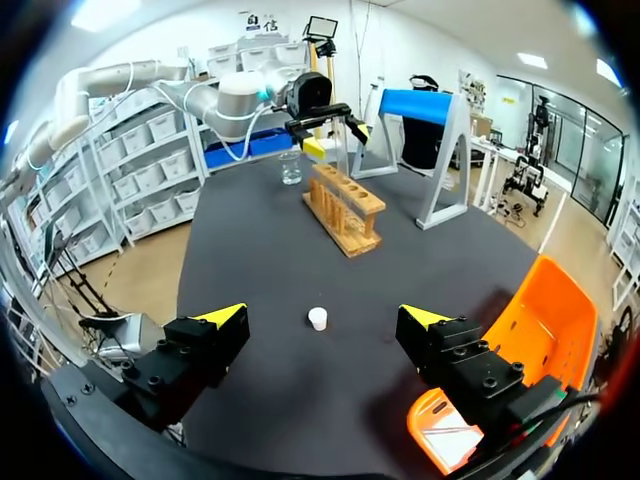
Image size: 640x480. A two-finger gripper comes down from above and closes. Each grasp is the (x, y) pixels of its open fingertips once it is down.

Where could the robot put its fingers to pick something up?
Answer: [[303, 323], [336, 322]]

